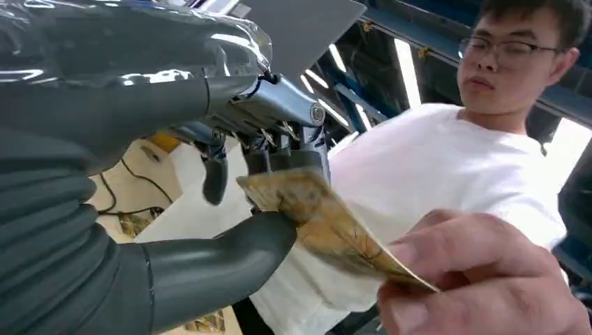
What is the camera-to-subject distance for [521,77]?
50.1 centimetres

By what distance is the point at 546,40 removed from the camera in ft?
1.530

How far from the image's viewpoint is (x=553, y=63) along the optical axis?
0.482 m

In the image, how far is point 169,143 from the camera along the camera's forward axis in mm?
858

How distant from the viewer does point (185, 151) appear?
0.839 meters

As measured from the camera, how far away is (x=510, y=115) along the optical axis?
552 millimetres

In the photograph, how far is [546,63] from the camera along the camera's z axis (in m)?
0.482
